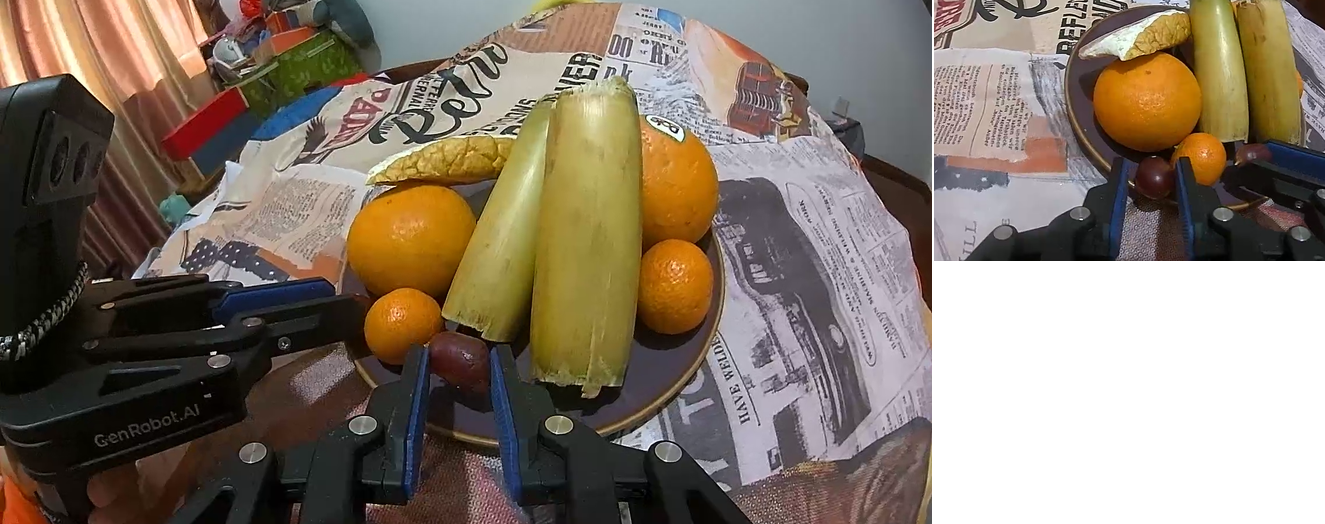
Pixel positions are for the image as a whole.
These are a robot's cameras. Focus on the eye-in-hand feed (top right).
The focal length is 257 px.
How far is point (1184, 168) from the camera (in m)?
0.110
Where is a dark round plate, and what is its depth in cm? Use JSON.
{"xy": [1080, 119], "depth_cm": 15.0}
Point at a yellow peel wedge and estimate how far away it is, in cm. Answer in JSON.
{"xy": [1140, 36], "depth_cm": 13.6}
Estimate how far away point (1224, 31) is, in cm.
16.3
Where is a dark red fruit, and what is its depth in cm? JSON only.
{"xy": [1154, 176], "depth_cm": 12.2}
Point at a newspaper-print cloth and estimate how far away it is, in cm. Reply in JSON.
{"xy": [966, 90], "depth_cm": 14.5}
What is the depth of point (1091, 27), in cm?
20.2
